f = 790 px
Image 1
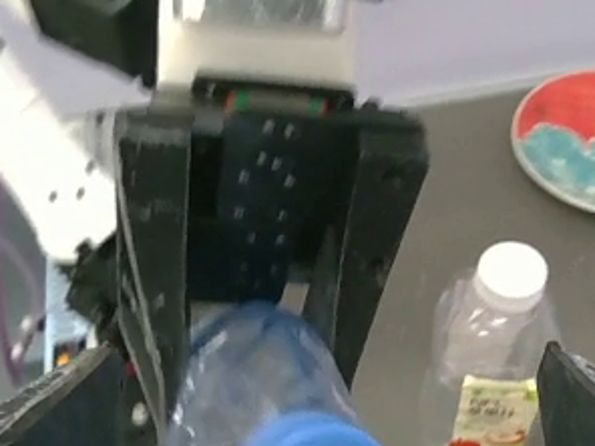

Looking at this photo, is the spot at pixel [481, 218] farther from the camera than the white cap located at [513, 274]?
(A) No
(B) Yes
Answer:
B
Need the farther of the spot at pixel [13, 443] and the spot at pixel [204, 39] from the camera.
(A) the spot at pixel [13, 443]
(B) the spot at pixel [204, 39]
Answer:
B
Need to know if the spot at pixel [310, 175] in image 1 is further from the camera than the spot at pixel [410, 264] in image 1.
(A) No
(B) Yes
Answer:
A
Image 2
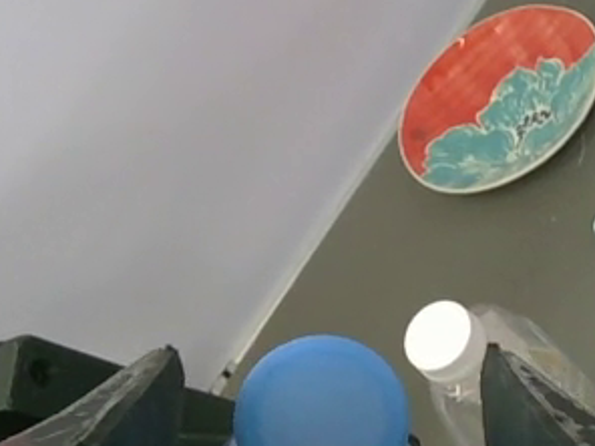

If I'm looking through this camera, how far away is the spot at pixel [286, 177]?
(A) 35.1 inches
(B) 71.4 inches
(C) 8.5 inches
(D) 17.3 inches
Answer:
A
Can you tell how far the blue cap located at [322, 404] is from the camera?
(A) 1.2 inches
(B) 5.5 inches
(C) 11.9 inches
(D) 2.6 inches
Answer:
B
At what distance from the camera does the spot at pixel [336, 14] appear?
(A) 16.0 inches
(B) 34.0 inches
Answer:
B
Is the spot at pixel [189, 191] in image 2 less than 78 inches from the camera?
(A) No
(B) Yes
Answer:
B
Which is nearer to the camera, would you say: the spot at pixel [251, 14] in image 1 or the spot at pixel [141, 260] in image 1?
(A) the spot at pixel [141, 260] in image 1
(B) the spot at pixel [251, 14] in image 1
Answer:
B
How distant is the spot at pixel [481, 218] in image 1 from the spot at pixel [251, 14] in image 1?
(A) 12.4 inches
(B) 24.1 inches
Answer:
B
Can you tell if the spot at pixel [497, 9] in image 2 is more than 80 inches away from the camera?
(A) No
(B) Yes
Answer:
A
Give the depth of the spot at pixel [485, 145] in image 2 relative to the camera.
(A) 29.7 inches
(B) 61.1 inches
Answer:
A
